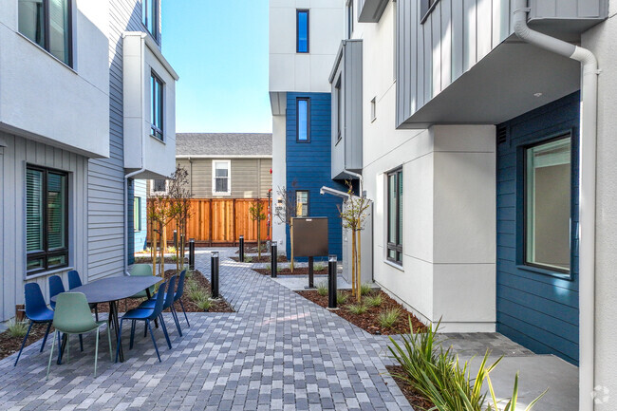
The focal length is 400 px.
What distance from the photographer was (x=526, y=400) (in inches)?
141

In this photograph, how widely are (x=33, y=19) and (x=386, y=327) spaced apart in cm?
764

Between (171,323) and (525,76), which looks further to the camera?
(171,323)

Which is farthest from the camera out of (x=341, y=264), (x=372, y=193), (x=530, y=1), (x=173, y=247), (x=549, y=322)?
(x=173, y=247)

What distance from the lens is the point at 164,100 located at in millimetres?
12508

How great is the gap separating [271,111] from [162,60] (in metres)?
5.05

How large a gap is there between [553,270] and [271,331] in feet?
12.8

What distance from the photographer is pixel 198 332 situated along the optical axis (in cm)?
611

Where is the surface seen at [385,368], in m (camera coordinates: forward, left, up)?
(4.65, -0.90, -1.90)

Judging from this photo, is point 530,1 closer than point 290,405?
Yes

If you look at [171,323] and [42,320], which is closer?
[42,320]

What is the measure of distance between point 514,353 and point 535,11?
3971mm

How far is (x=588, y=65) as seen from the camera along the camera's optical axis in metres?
2.87

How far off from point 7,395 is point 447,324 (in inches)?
211

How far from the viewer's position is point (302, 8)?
1434 centimetres

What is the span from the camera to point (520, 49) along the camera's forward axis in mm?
3209

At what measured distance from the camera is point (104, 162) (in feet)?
32.4

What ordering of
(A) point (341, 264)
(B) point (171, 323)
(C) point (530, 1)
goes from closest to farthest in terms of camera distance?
(C) point (530, 1) → (B) point (171, 323) → (A) point (341, 264)

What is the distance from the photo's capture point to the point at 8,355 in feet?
16.8

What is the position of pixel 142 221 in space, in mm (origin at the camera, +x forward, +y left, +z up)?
(17469, 7223, -704)

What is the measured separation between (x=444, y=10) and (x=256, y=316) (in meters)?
5.39

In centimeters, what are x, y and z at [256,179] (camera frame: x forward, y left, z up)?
(2336, 302, 149)

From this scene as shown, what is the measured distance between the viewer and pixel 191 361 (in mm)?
4934
